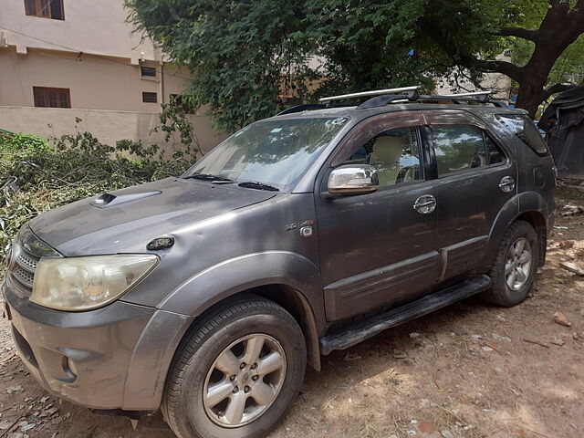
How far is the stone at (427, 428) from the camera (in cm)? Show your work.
Edges: (417, 428), (435, 428)
Physical span ≈ 10.4 cm
Span in the image = 435 - 417 = 18 px
Focal length ≈ 440 px
Distance from the camera = focal length · physical span / span in the image = 440 · 10.4 / 18 = 254.2 cm
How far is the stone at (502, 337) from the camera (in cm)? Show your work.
Edges: (492, 335), (510, 341)
Physical span ≈ 15.9 cm
Span in the image = √((510 - 492)² + (341 - 335)²) = 19 px
Distance from the camera = focal length · physical span / span in the image = 440 · 15.9 / 19 = 368.2 cm
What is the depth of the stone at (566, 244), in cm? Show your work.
Edges: (558, 244), (574, 244)
Physical span ≈ 22.1 cm
Span in the image = 574 - 558 = 16 px
Distance from the camera = focal length · physical span / span in the image = 440 · 22.1 / 16 = 607.8 cm
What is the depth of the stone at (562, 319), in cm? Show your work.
Edges: (553, 316), (571, 323)
Physical span ≈ 16.8 cm
Span in the image = √((571 - 553)² + (323 - 316)²) = 19 px
Distance from the camera = focal length · physical span / span in the image = 440 · 16.8 / 19 = 389.1 cm
